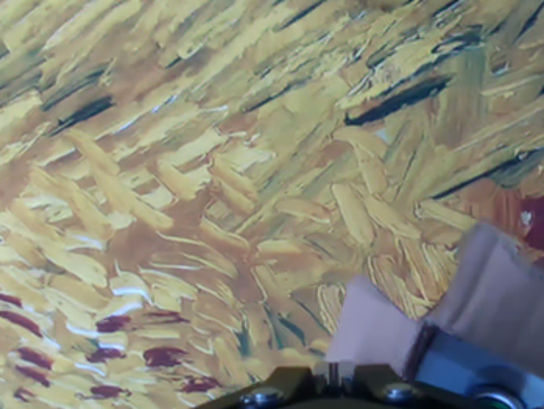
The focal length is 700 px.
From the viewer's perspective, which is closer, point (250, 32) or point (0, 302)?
point (250, 32)

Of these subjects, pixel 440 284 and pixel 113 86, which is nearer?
pixel 440 284

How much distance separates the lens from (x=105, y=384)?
1.456 feet

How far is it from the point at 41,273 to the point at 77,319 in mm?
38

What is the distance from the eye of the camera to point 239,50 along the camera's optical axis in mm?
410

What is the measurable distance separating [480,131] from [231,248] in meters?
0.157

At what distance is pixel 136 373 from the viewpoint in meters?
0.436

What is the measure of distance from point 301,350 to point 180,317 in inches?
3.03

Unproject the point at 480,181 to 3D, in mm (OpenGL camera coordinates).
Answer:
(109, 12, -361)

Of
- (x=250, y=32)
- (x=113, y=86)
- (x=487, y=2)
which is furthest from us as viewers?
(x=113, y=86)

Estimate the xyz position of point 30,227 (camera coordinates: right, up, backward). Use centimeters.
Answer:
(-15.1, -1.4, -46.3)

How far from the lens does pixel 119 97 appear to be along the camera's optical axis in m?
0.439

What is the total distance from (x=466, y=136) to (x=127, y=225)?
8.25 inches

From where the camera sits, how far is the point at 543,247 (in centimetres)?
34.9

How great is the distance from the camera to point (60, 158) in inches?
17.89

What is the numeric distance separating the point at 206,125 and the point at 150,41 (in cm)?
6.3

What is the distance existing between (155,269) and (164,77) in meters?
0.115

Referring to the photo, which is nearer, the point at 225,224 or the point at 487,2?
the point at 487,2

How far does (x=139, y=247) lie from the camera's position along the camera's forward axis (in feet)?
1.428

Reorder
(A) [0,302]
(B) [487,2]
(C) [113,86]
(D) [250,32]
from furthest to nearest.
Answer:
(A) [0,302] → (C) [113,86] → (D) [250,32] → (B) [487,2]

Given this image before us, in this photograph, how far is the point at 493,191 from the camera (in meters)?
0.358

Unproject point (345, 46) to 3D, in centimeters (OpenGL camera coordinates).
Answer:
(4.1, 8.8, -38.7)

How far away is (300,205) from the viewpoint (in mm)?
398
